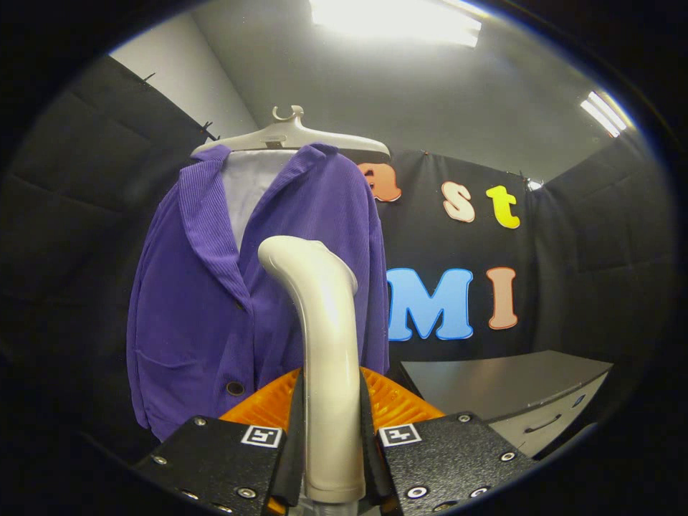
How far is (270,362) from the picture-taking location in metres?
0.213

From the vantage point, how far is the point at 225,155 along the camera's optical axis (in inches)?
12.93

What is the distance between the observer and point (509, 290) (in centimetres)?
81.8

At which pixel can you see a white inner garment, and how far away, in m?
(247, 186), 0.320 m

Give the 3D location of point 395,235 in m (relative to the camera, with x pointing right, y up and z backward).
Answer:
(0.201, 0.102, -0.901)

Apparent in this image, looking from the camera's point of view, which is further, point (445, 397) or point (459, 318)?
point (459, 318)

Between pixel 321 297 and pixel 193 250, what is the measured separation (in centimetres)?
20.1

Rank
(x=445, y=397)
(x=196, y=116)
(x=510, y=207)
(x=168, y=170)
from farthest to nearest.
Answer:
(x=196, y=116) → (x=510, y=207) → (x=168, y=170) → (x=445, y=397)

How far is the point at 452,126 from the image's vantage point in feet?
6.852

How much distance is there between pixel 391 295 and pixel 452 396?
530mm

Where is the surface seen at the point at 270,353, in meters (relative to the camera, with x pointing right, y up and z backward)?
(-0.076, -0.114, -0.218)

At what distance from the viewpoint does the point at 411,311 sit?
800 mm

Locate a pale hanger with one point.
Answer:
[292,136]

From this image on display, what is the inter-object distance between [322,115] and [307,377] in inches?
118.83

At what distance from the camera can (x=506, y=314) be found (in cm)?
78.5

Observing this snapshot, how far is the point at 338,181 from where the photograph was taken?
314 mm

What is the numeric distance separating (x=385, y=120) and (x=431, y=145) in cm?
71.4

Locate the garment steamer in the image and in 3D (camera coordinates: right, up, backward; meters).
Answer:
(326, 337), at (-0.009, -0.047, -0.114)

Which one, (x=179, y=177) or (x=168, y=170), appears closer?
(x=179, y=177)

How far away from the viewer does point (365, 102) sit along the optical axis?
6.583 feet

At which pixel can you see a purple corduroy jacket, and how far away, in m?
[201,301], 0.247 m

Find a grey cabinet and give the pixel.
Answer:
(509, 390)
